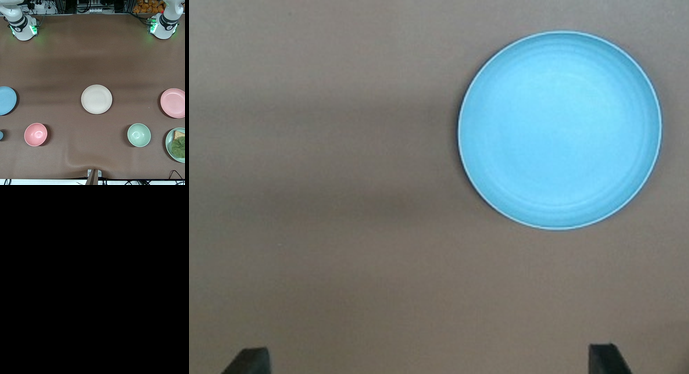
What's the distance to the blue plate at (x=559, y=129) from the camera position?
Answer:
From the look of it, the blue plate at (x=559, y=129) is 55.3cm from the camera.
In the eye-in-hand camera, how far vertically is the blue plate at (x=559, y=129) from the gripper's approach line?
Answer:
Measured in the wrist cam image, the blue plate at (x=559, y=129)'s vertical distance from the end effector's aim line is 4.3cm up.
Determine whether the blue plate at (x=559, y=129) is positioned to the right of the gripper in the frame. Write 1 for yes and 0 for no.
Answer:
1
